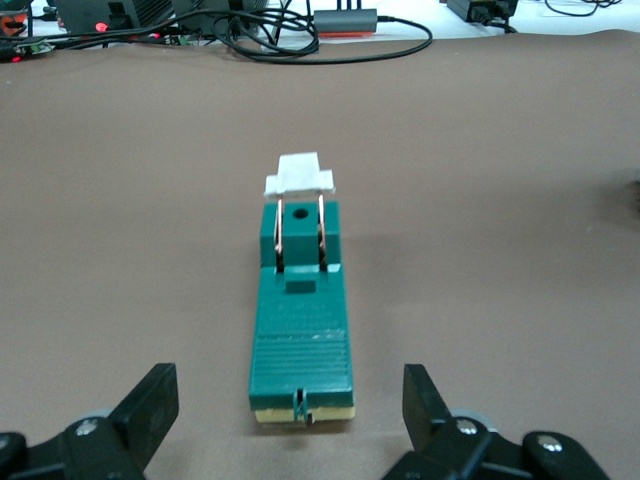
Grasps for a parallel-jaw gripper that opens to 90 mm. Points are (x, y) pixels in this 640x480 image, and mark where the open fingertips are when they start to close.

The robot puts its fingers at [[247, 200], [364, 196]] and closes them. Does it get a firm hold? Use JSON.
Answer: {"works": false, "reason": "off_balance"}

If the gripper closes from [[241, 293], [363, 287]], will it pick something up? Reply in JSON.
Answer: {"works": true}

